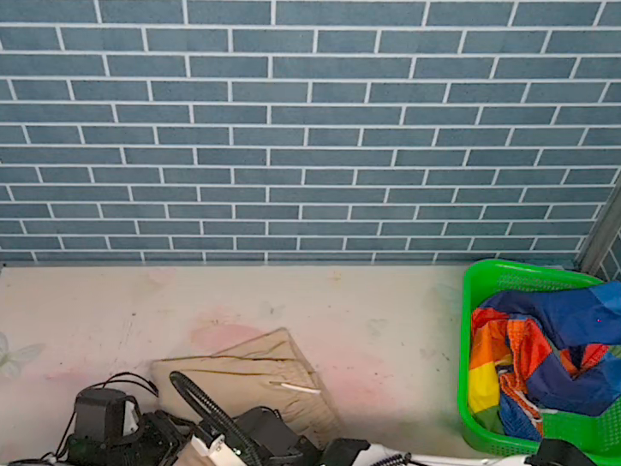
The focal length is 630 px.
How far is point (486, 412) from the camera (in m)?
0.972
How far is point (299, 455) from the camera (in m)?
0.689
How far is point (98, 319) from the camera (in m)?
1.161
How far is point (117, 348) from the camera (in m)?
1.116
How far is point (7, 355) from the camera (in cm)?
110.7
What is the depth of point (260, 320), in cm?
115.8
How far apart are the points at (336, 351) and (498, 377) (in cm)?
27.2
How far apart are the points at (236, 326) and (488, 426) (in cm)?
46.1
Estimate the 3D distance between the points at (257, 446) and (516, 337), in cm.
52.2
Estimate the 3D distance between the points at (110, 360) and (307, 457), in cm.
51.9
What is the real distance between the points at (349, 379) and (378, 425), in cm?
9.7
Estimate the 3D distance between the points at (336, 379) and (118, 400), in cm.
41.8
